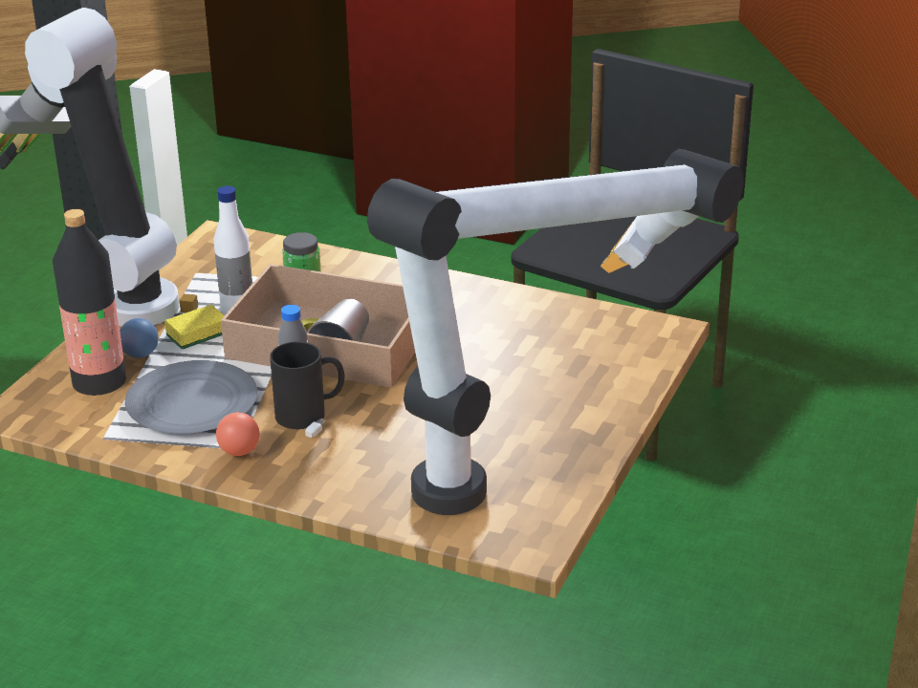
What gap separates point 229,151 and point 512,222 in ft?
11.576

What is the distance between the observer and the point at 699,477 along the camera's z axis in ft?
13.377

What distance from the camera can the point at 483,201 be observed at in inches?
87.95

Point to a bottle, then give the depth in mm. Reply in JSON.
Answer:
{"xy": [88, 310], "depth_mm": 2666}

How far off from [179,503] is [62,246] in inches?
58.37

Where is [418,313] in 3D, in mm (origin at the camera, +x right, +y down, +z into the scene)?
(-55, -41, 2285)

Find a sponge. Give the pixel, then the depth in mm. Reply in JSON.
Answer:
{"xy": [194, 327], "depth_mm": 2868}

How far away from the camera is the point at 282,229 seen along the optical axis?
5177 millimetres

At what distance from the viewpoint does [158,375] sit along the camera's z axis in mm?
2776

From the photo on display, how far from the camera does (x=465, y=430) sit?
240.2cm

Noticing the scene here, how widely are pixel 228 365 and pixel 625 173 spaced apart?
31.50 inches

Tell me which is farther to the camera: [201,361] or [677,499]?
[677,499]

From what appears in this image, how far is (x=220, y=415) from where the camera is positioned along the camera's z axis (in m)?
2.684

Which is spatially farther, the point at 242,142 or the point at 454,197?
the point at 242,142

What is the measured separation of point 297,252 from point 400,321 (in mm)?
215

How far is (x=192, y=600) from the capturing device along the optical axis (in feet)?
12.193

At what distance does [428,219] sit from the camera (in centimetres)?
216.3

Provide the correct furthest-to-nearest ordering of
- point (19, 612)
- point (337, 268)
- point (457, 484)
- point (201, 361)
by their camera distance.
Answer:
point (19, 612)
point (337, 268)
point (201, 361)
point (457, 484)

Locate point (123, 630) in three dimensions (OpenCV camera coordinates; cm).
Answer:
(-72.2, 61.7, 363.7)
